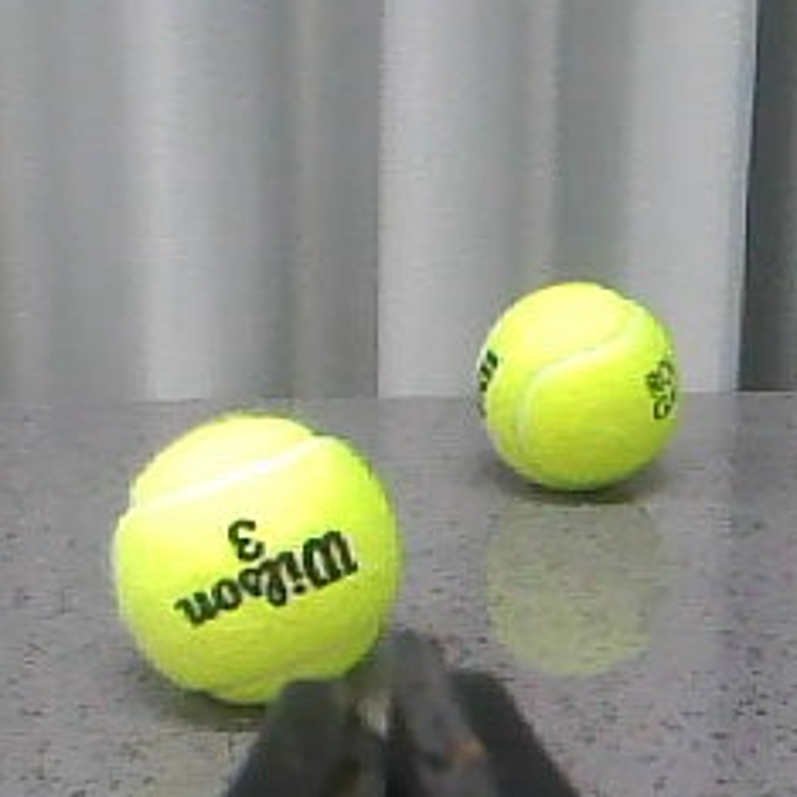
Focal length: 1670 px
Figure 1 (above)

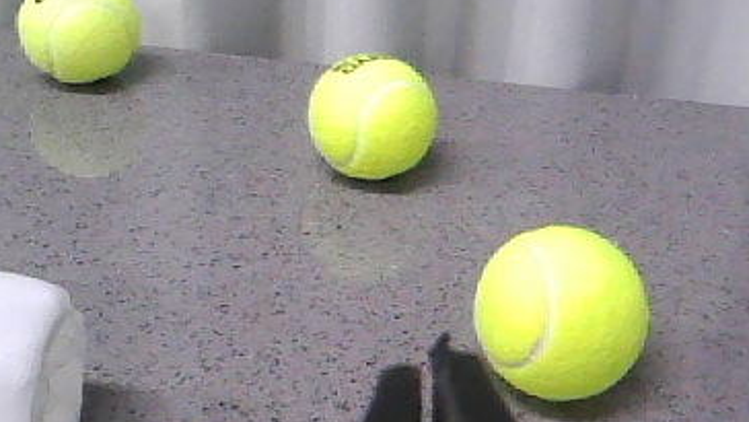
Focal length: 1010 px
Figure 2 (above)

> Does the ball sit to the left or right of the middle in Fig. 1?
left
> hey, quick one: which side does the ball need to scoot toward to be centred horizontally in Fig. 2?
left
